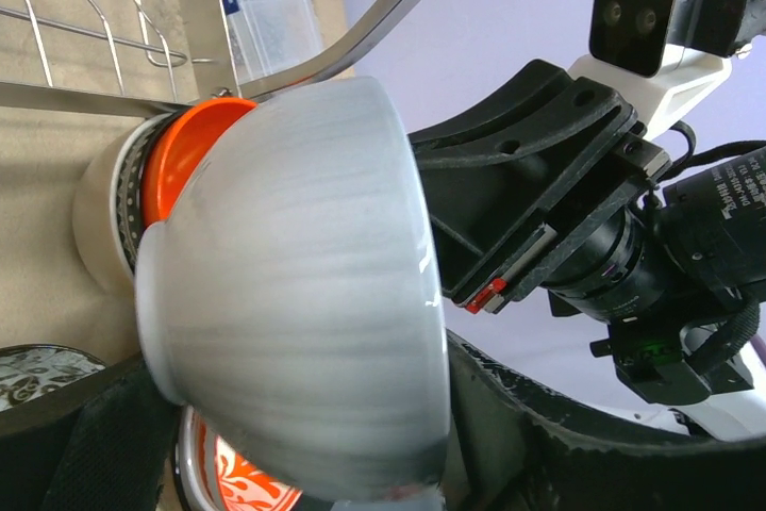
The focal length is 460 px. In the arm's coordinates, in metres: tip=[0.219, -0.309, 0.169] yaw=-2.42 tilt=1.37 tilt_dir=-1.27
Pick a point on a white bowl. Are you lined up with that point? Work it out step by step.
White bowl: pixel (289, 290)
Spot straight below the gripper: (15, 351)
Offset right in the picture ≈ -0.059 m, after correcting for the viewing angle (in raw pixels, the point is right of the landing spot)
Offset up in the picture ≈ 0.001 m
Picture right, in the arm's axes = (cos(yaw), sin(yaw)) = (cos(-2.42), sin(-2.42)) = (-0.751, -0.661)
Picture up, in the arm's axes = (-sin(yaw), cos(yaw)) = (0.661, -0.751)
Move = offset right * picture right + offset up * picture up = -0.059 * (-0.751, -0.661) + 0.001 * (0.661, -0.751) = (0.045, 0.038) m
New position = tip + move = (0.219, -0.309) + (0.045, 0.038) = (0.264, -0.271) m
Length of the move = sqrt(0.045^2 + 0.038^2) = 0.059 m
Lined up (within 0.02 m)? 0.059 >= 0.02, so no
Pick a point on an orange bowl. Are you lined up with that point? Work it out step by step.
Orange bowl: pixel (183, 146)
Spot straight below the gripper: (15, 351)
Offset right in the picture ≈ 0.010 m
Offset up in the picture ≈ 0.093 m
Picture right, in the arm's axes = (cos(yaw), sin(yaw)) = (cos(-2.42), sin(-2.42)) = (-0.751, -0.661)
Picture up, in the arm's axes = (-sin(yaw), cos(yaw)) = (0.661, -0.751)
Move = offset right * picture right + offset up * picture up = 0.010 * (-0.751, -0.661) + 0.093 * (0.661, -0.751) = (0.054, -0.076) m
New position = tip + move = (0.219, -0.309) + (0.054, -0.076) = (0.273, -0.385) m
Length of the move = sqrt(0.054^2 + (-0.076)^2) = 0.093 m
Lined up (within 0.02 m)? 0.093 >= 0.02, so no
